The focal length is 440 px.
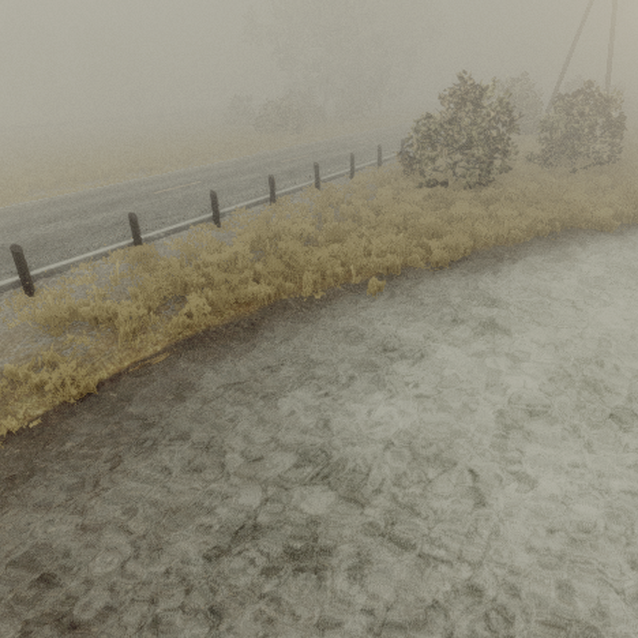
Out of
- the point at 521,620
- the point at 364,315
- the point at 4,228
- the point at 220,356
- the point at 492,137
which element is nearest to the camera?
the point at 521,620

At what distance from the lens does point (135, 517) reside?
15.1 feet

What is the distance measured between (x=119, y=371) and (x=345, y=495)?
3.91 meters

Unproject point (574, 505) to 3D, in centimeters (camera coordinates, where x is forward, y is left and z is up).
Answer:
(478, -262, -188)

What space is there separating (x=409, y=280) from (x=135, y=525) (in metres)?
6.78

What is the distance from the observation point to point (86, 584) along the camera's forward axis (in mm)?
4041

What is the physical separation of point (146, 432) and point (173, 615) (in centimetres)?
225

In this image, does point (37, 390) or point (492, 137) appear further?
point (492, 137)

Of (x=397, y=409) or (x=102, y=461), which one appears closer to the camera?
(x=102, y=461)

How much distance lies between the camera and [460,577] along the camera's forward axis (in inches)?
163

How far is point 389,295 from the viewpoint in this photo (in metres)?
8.78

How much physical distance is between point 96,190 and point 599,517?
17.8 meters

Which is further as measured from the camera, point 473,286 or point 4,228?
point 4,228

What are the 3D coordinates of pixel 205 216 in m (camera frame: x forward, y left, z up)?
(12.77, 3.43, 3.14)

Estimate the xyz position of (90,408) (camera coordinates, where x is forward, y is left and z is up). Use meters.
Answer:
(5.97, 3.11, -1.18)

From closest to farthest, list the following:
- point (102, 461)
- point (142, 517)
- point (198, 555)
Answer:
point (198, 555)
point (142, 517)
point (102, 461)

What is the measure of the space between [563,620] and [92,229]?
483 inches

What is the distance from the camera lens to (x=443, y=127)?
44.9ft

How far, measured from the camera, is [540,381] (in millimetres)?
6519

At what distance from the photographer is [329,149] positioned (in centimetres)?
2373

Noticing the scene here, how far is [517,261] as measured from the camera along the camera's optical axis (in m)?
10.2

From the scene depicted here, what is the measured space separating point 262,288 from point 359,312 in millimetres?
1908
